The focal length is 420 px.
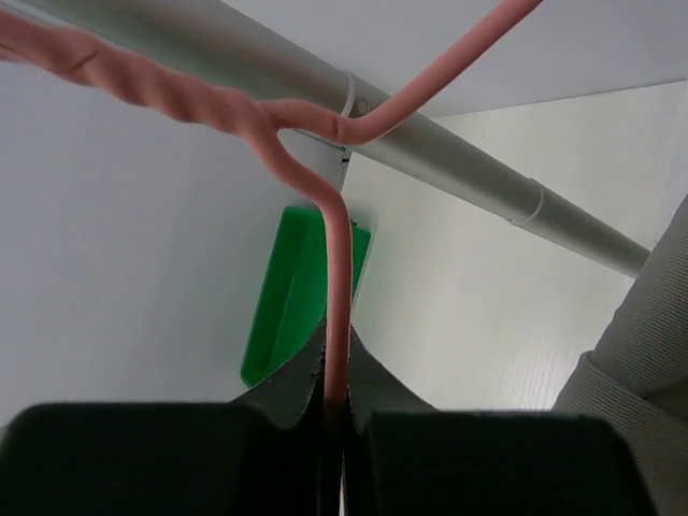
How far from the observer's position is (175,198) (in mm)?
758

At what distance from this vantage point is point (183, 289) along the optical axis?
796 mm

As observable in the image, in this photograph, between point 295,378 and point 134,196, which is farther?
point 134,196

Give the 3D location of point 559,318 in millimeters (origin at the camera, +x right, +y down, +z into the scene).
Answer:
(220, 58, 427)

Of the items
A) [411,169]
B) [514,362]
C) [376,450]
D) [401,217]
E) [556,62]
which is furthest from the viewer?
[401,217]

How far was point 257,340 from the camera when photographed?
0.88 meters

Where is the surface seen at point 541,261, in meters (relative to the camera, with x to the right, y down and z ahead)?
(0.214, 0.000, 0.456)

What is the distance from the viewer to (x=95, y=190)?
689 millimetres

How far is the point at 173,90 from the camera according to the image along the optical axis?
0.305ft

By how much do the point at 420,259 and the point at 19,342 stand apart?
2.136ft

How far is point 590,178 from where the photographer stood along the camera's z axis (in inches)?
16.89

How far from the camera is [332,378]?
90mm

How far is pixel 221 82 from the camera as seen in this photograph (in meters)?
0.11

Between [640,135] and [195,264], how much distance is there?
70.5 cm

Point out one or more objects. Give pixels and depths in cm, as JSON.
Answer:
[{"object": "rail", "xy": [462, 160], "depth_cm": 16.0}]

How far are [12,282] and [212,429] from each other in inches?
31.63

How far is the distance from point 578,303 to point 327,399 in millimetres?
406

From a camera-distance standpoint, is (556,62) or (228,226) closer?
(556,62)
